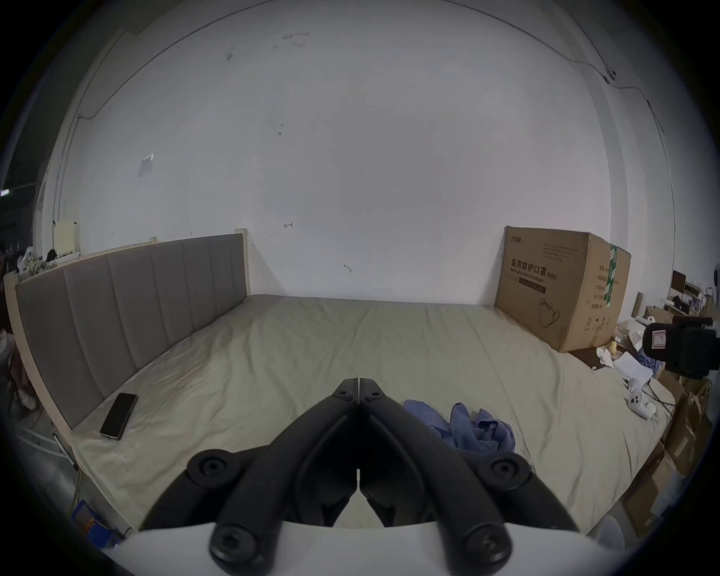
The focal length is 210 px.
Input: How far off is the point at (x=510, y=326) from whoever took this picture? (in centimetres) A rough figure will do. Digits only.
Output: 85
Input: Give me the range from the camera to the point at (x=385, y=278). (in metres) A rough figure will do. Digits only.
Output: 1.16
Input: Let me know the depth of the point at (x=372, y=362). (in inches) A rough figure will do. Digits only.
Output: 24
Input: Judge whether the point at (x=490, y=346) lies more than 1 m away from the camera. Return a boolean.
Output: False
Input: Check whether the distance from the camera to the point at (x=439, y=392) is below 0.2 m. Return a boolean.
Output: False
